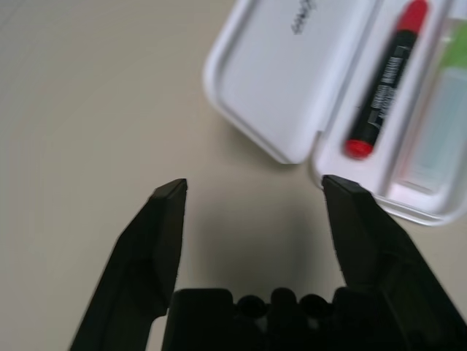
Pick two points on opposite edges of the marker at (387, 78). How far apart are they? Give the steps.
Real size ~ 1.5 cm
Edges: (376, 73), (398, 83)
Size in the image = sqrt((398 - 376)**2 + (83 - 73)**2) = 24 px
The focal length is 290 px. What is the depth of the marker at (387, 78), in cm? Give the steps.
Depth = focal length * real size / size in the image = 290 * 1.5 / 24 = 18.1 cm
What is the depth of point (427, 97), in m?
0.181
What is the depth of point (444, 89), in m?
0.178
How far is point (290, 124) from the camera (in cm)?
17.3
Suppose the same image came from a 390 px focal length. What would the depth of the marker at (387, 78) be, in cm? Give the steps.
Depth = focal length * real size / size in the image = 390 * 1.5 / 24 = 24.4 cm
